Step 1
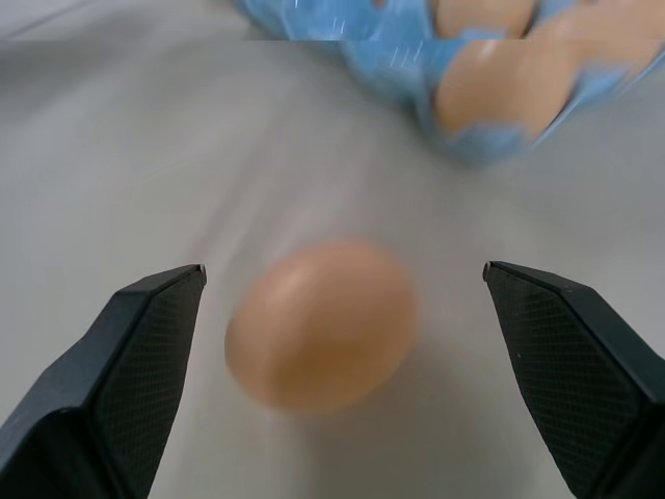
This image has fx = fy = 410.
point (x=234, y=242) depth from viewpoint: 16 cm
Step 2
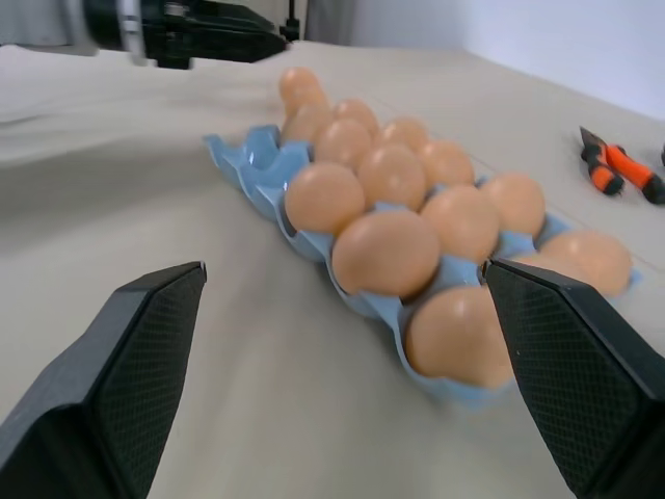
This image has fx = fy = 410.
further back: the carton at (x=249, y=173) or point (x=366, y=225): the carton at (x=249, y=173)
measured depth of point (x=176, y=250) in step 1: 16 cm
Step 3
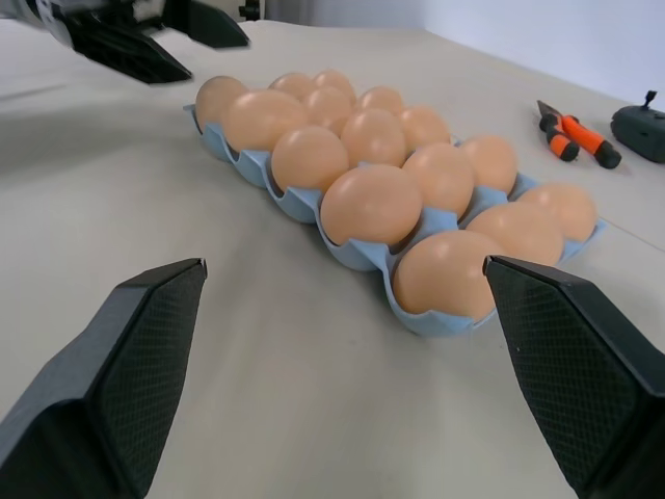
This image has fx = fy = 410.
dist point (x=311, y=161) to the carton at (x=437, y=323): 10 cm
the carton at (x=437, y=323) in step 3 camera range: 17 cm
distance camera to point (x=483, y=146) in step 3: 25 cm
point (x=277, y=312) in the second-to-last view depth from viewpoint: 20 cm
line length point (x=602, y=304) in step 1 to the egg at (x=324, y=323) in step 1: 7 cm
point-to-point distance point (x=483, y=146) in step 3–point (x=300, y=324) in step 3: 16 cm
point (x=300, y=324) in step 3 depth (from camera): 18 cm
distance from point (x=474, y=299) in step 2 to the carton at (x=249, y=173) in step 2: 16 cm
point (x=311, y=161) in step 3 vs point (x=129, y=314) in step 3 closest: point (x=129, y=314) in step 3
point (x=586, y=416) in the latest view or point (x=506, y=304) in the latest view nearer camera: point (x=586, y=416) in the latest view
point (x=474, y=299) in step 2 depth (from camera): 16 cm
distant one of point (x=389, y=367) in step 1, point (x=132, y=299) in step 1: point (x=389, y=367) in step 1
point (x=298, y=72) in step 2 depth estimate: 40 cm
